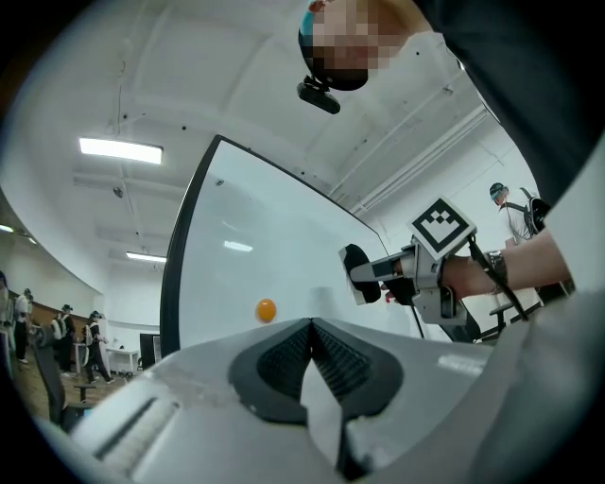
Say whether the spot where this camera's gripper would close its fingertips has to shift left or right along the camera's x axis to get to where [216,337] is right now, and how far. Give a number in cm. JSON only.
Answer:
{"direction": "left", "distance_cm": 10.8}

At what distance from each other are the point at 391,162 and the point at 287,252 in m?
3.069

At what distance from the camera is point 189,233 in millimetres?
161

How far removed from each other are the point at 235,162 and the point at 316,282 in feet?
1.145

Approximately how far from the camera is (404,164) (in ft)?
6.962

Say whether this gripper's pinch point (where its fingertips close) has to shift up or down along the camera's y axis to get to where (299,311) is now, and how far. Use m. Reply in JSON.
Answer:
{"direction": "down", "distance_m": 0.059}

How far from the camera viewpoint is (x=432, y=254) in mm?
135

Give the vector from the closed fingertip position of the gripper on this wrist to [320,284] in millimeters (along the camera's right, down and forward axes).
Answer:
(24, 33, 189)

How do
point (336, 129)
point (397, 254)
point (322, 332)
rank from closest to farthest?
point (322, 332) < point (397, 254) < point (336, 129)

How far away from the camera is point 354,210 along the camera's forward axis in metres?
2.628

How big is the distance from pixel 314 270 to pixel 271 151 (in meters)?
2.619

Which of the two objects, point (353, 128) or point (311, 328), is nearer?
point (311, 328)

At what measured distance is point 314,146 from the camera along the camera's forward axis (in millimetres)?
2281

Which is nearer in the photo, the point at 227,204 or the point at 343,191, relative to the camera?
the point at 227,204

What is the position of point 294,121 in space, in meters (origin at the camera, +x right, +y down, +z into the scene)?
(-0.182, -1.954, 1.851)

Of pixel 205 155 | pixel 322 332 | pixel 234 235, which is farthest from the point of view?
pixel 205 155

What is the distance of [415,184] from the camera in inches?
85.52

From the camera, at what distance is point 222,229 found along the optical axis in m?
0.203

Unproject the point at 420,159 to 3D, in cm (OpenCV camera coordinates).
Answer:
(179.7, -133.6, 168.5)

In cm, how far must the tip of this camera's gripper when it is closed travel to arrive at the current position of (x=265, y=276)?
12.8

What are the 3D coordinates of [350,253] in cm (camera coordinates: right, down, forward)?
(8.0, 1.8, 24.9)

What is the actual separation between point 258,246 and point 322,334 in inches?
7.27

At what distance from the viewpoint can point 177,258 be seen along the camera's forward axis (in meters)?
0.136

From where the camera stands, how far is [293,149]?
2273mm

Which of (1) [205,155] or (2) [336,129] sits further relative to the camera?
(2) [336,129]

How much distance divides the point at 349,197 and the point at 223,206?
124.32 inches

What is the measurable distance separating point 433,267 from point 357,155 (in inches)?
125.27
